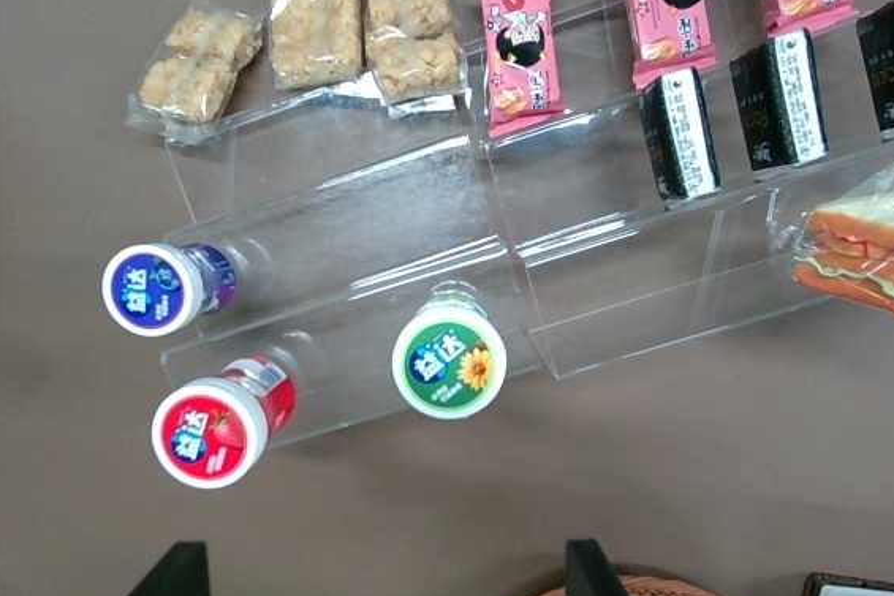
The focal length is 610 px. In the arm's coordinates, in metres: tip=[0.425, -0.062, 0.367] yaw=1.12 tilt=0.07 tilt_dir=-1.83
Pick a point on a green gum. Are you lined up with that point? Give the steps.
Green gum: at (450, 362)
Where the gripper would land: (433, 405)
Error right in the image ~ 0.009 m
Error up in the image ~ 0.021 m
Image right, in the arm's axes = (cos(yaw), sin(yaw)) = (cos(1.12), sin(1.12)) = (0.436, 0.900)
Image up, in the arm's axes = (-sin(yaw), cos(yaw)) = (-0.900, 0.436)
Move = error right * image right + error up * image up = 0.009 * (0.436, 0.900) + 0.021 * (-0.900, 0.436) = (-0.015, 0.017) m
Goal = tip + move = (0.425, -0.062) + (-0.015, 0.017) = (0.410, -0.045) m
Length of the move = sqrt((-0.015)**2 + 0.017**2) = 0.023 m
Lined up (within 0.02 m)? 0.023 >= 0.02, so no
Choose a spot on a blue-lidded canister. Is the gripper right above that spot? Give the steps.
Blue-lidded canister: at (155, 288)
Where the gripper would land: (433, 405)
Error right in the image ~ -0.167 m
Error up in the image ~ 0.056 m
Image right, in the arm's axes = (cos(yaw), sin(yaw)) = (cos(1.12), sin(1.12)) = (0.436, 0.900)
Image up, in the arm's axes = (-sin(yaw), cos(yaw)) = (-0.900, 0.436)
Move = error right * image right + error up * image up = -0.167 * (0.436, 0.900) + 0.056 * (-0.900, 0.436) = (-0.123, -0.126) m
Goal = tip + move = (0.425, -0.062) + (-0.123, -0.126) = (0.302, -0.188) m
Length of the move = sqrt((-0.123)**2 + (-0.126)**2) = 0.176 m
Lined up (within 0.02 m)? 0.176 >= 0.02, so no
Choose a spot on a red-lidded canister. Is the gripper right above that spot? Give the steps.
Red-lidded canister: at (209, 430)
Where the gripper would land: (433, 405)
Error right in the image ~ -0.112 m
Error up in the image ~ -0.013 m
Image right, in the arm's axes = (cos(yaw), sin(yaw)) = (cos(1.12), sin(1.12)) = (0.436, 0.900)
Image up, in the arm's axes = (-sin(yaw), cos(yaw)) = (-0.900, 0.436)
Move = error right * image right + error up * image up = -0.112 * (0.436, 0.900) + (-0.013) * (-0.900, 0.436) = (-0.037, -0.106) m
Goal = tip + move = (0.425, -0.062) + (-0.037, -0.106) = (0.388, -0.168) m
Length of the move = sqrt((-0.037)**2 + (-0.106)**2) = 0.112 m
Lined up (within 0.02 m)? 0.112 >= 0.02, so no
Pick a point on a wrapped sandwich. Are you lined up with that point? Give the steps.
Wrapped sandwich: at (869, 250)
Where the gripper would land: (433, 405)
Error right in the image ~ 0.223 m
Error up in the image ~ 0.070 m
Image right, in the arm's axes = (cos(yaw), sin(yaw)) = (cos(1.12), sin(1.12)) = (0.436, 0.900)
Image up, in the arm's axes = (-sin(yaw), cos(yaw)) = (-0.900, 0.436)
Move = error right * image right + error up * image up = 0.223 * (0.436, 0.900) + 0.070 * (-0.900, 0.436) = (0.034, 0.231) m
Goal = tip + move = (0.425, -0.062) + (0.034, 0.231) = (0.459, 0.169) m
Length of the move = sqrt(0.034**2 + 0.231**2) = 0.233 m
Lined up (within 0.02 m)? 0.233 >= 0.02, so no
